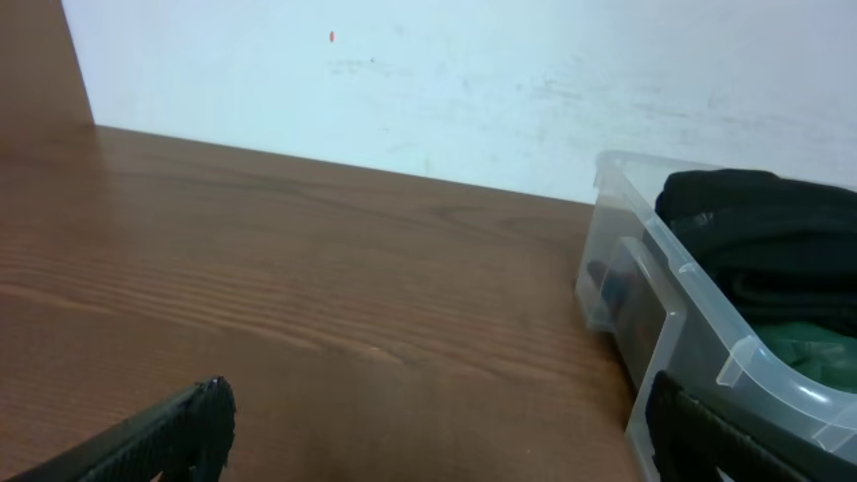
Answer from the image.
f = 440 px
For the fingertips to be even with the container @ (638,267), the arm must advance 191 mm.
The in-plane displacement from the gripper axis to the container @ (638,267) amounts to 143 mm right and 75 mm down.
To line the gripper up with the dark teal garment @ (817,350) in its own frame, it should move 194 mm right and 71 mm down.
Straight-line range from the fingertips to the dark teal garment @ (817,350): 229 mm.
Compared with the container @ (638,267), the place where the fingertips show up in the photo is lower.
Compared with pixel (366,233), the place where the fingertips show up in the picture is lower.
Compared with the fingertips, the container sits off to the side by 143 mm right.
